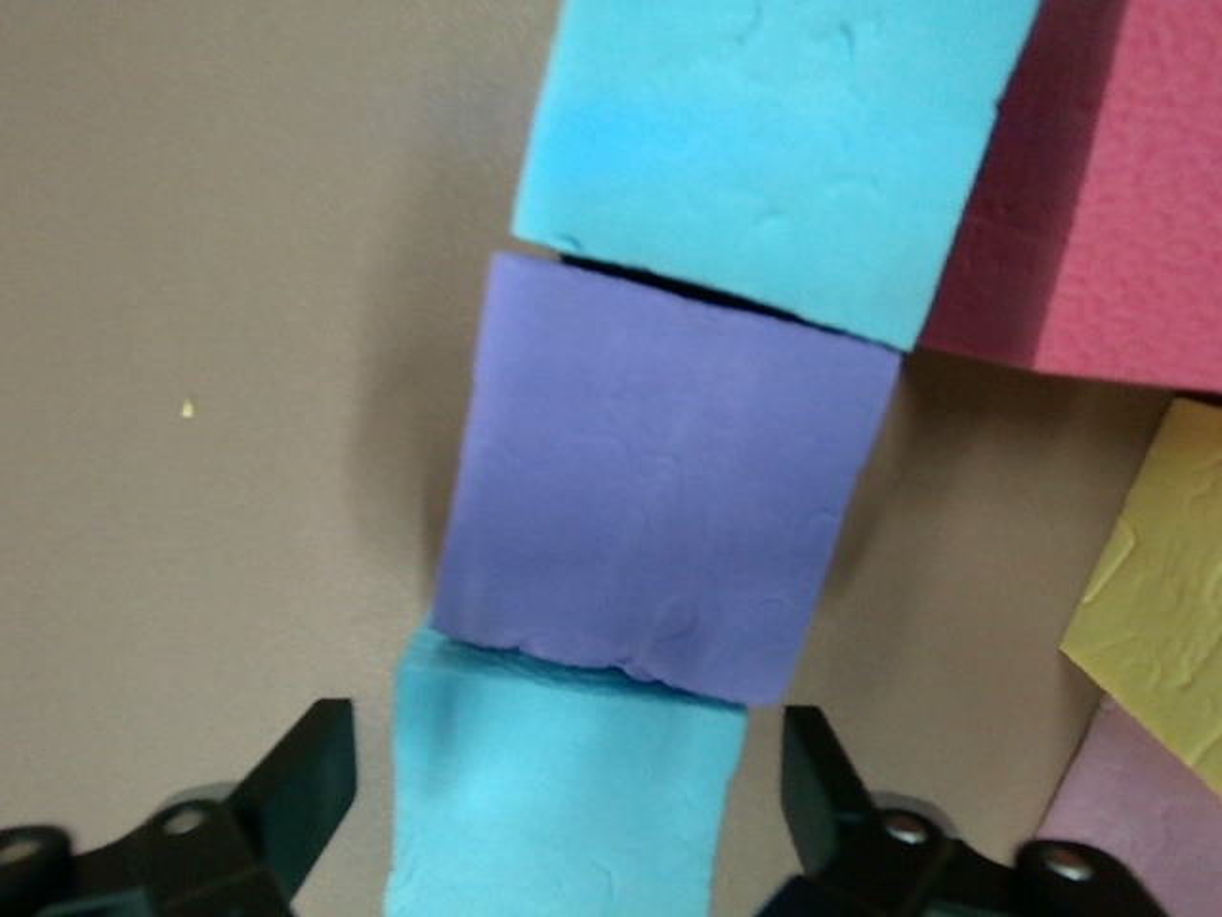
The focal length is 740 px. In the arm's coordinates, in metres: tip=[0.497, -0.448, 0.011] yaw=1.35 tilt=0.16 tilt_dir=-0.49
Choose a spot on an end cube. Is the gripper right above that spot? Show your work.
End cube: at (552, 753)
Going straight down, the gripper lands at: (570, 746)
Gap right in the image: about 0.002 m
Gap up in the image: about 0.027 m
Image right, in the arm's axes = (cos(yaw), sin(yaw)) = (cos(1.35), sin(1.35)) = (0.219, 0.976)
Image up, in the arm's axes = (-sin(yaw), cos(yaw)) = (-0.976, 0.219)
Move = gap right * image right + gap up * image up = 0.002 * (0.219, 0.976) + 0.027 * (-0.976, 0.219) = (-0.026, 0.008) m
New position = tip + move = (0.497, -0.448) + (-0.026, 0.008) = (0.471, -0.440) m
Distance to move = sqrt((-0.026)^2 + 0.008^2) = 0.027 m
Lined up (within 0.02 m)? 0.027 >= 0.02, so no
